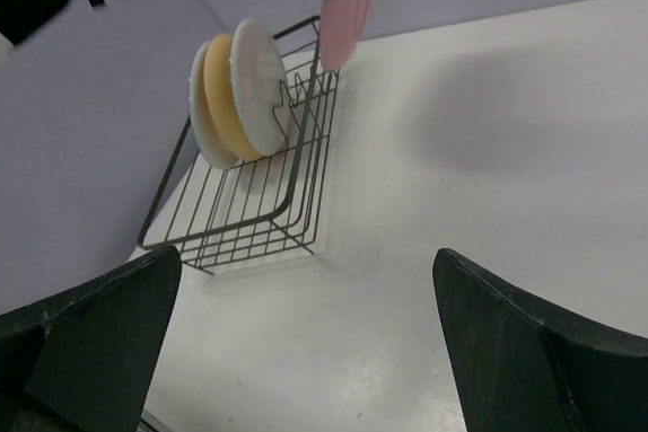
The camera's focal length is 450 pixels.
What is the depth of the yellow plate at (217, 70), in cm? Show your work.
Real span ≈ 17.4 cm
Edges: (212, 41), (241, 158)
Span in the image = √((241 − 212)² + (158 − 41)²) = 121 px
Depth = focal length × real span ÷ span in the image = 450 × 17.4 ÷ 121 = 64.7 cm
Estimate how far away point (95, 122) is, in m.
0.788
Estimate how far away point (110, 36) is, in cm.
79.4
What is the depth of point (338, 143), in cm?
67.8
